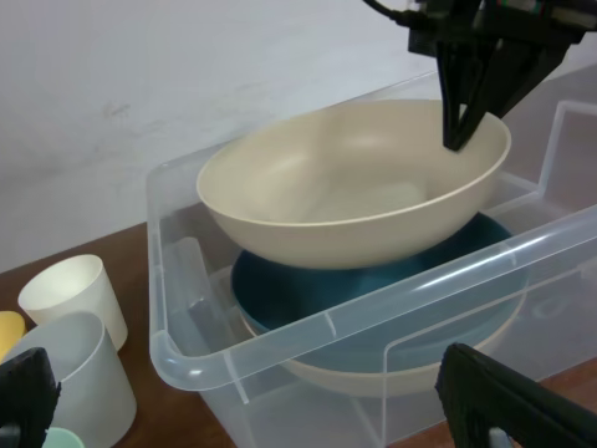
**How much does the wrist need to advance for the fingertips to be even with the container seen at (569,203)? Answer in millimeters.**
about 277 mm

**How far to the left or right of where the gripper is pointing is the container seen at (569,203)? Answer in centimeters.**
right by 29.9 cm

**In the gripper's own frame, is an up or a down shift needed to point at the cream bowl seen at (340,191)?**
down

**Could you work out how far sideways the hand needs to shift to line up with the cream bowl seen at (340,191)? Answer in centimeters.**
right by 7.4 cm

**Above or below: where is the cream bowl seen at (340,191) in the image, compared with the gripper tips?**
above

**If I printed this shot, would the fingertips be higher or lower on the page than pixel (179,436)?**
higher

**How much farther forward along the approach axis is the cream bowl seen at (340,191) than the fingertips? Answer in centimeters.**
about 24.6 cm

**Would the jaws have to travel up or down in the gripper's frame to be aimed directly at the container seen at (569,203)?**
down

